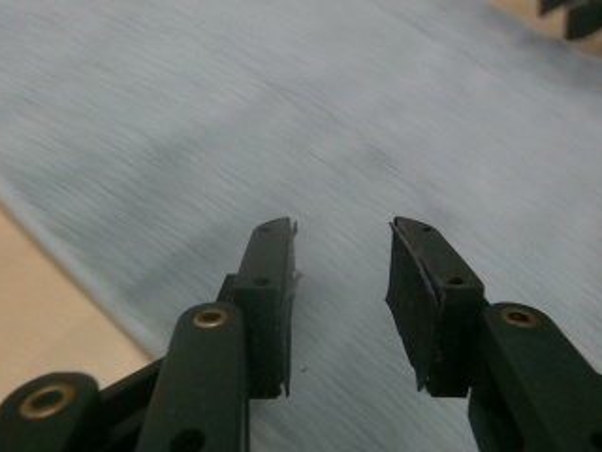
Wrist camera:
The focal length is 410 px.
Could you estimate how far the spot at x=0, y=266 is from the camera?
135 mm
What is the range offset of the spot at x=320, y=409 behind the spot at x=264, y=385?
60 mm
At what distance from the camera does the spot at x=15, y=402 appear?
54 mm
